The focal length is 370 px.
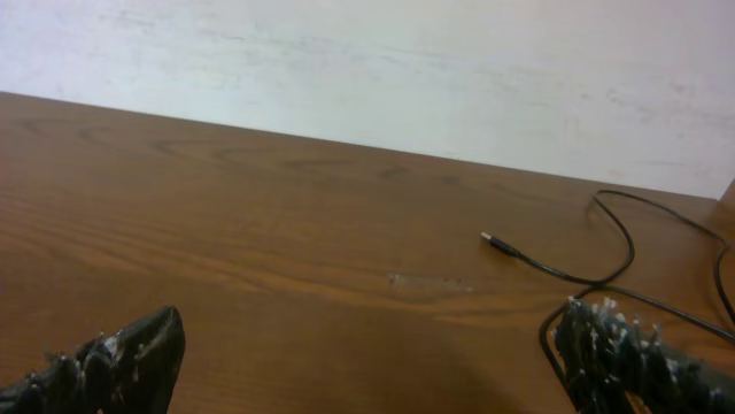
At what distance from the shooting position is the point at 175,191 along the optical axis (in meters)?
0.43

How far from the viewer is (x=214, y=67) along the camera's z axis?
57.0 centimetres

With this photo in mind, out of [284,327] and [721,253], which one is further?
[721,253]

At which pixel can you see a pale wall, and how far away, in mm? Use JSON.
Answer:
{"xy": [368, 69], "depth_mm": 556}

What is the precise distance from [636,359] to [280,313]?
0.887ft

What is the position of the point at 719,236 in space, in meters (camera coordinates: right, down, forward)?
(0.488, 0.042, 0.507)

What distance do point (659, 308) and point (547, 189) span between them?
239 millimetres

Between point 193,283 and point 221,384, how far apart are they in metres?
0.10

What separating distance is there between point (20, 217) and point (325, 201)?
30.5 cm

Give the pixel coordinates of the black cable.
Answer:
[513,252]

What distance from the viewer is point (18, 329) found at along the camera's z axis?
0.26 meters

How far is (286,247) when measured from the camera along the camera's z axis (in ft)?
1.23

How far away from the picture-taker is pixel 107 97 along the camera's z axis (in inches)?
23.99

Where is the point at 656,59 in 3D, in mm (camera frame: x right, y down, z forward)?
(413, -207, 522)

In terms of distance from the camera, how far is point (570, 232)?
46.8 cm

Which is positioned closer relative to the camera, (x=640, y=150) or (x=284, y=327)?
(x=284, y=327)

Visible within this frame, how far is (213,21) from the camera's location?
0.54 meters

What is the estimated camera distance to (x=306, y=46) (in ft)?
1.79

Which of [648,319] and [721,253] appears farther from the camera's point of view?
[721,253]
